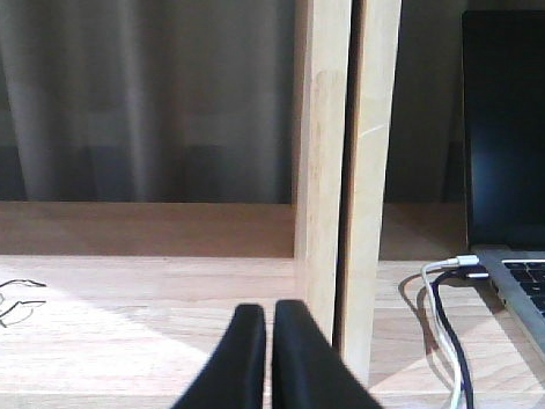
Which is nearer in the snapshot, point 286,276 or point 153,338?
point 153,338

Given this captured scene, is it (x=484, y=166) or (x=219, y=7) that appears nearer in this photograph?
(x=484, y=166)

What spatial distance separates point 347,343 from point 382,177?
0.101 meters

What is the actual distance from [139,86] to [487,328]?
407 mm

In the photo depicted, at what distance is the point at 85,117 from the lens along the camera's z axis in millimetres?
635

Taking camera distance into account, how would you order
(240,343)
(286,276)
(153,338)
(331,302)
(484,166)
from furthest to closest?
(484,166) > (286,276) > (153,338) > (331,302) > (240,343)

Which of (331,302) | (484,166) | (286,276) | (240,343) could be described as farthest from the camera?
(484,166)

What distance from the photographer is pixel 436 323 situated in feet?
1.386

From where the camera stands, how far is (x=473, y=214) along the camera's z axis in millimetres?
518

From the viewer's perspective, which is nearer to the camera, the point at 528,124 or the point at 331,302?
the point at 331,302

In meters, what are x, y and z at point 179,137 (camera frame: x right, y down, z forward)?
(-0.104, -0.075, 0.643)

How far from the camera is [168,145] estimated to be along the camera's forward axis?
643 mm

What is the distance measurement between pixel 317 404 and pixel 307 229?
25.5 cm

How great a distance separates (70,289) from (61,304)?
2.2cm

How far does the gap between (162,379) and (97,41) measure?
0.390 m

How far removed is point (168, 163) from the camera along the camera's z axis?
0.651 m

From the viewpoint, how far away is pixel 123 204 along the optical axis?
0.622 meters

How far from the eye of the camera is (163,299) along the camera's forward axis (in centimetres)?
42.7

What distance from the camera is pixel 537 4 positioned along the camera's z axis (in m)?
0.618

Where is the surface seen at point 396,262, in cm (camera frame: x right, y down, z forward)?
(11.3, 5.3, 52.3)

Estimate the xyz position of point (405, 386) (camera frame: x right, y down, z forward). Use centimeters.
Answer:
(8.3, 11.3, 36.1)

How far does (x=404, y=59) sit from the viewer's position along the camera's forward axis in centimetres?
63.2

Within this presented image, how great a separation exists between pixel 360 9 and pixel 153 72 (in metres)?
0.366
